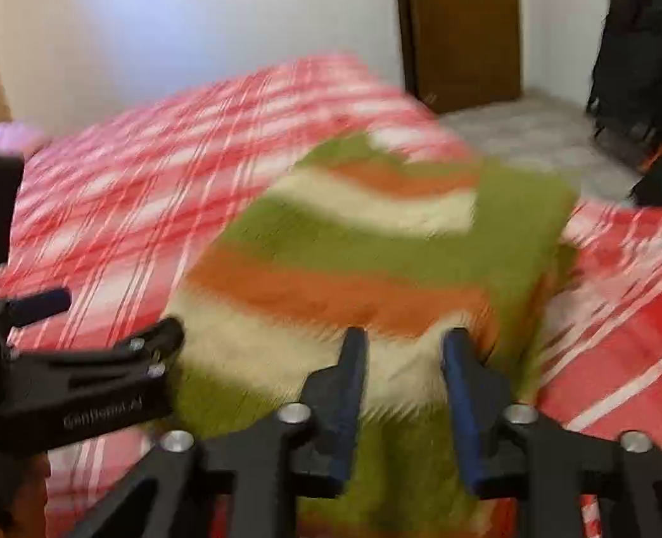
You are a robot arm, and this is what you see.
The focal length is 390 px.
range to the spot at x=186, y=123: 79.0 cm
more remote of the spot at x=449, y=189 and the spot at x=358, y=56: The spot at x=358, y=56
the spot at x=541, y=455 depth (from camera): 5.8 cm
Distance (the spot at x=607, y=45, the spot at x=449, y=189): 184.1 cm
